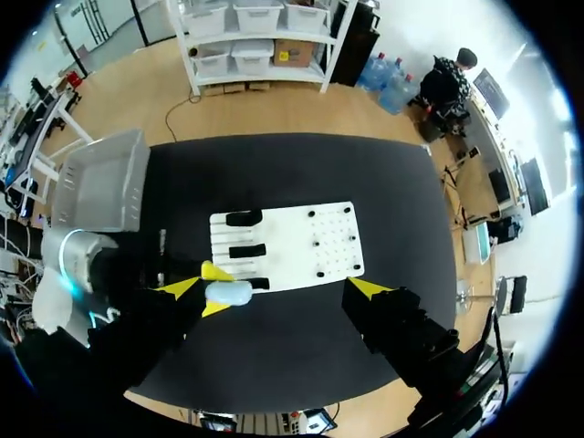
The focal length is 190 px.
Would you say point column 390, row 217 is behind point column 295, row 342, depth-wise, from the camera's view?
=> Yes
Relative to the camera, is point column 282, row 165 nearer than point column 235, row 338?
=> No
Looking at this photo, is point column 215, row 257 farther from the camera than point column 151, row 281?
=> Yes
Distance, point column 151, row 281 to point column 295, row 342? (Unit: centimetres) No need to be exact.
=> Best guess: 29 centimeters.
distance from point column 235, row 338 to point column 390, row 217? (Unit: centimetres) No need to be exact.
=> That's roughly 43 centimeters.
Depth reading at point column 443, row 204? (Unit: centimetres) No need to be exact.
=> Looks like 44 centimeters.
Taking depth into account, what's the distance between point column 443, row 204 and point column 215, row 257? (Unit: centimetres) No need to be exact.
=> About 64 centimeters, straight-line.
